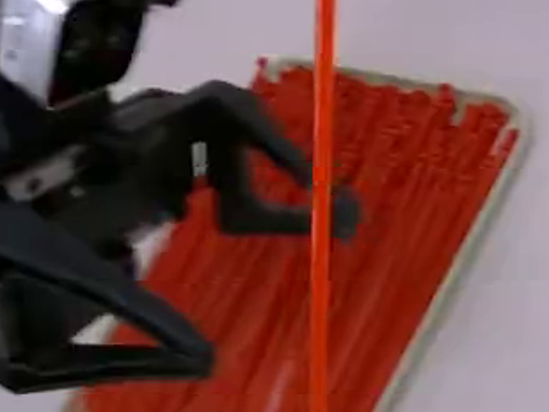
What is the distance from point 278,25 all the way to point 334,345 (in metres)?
0.333

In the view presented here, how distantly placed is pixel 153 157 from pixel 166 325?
0.315 ft

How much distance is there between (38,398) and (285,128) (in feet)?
1.043

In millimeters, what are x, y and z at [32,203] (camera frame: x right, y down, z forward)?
(-85, -1, 253)

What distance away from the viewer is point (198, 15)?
744 mm

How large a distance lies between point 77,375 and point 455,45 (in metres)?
0.399

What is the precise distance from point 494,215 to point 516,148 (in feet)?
0.147

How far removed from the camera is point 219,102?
0.288 meters

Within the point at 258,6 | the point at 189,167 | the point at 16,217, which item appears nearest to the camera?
the point at 16,217

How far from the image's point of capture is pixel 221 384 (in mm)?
488

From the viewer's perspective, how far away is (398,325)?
0.429 metres

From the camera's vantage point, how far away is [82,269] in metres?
0.203

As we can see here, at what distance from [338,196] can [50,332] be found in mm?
115

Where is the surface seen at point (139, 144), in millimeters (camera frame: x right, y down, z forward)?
(-50, -23, 264)

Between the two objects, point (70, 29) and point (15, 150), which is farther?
point (15, 150)

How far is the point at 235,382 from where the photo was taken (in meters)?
0.482

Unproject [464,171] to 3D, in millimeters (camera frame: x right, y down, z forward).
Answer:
(124, -23, 450)

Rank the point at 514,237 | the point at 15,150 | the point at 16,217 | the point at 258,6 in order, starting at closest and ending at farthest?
the point at 16,217, the point at 15,150, the point at 514,237, the point at 258,6

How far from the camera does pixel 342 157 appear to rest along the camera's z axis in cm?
51.3

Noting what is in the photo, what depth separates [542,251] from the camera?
0.406 metres

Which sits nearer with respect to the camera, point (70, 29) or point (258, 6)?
point (70, 29)

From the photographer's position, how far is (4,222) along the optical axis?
0.689 feet

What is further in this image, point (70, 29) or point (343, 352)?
point (343, 352)
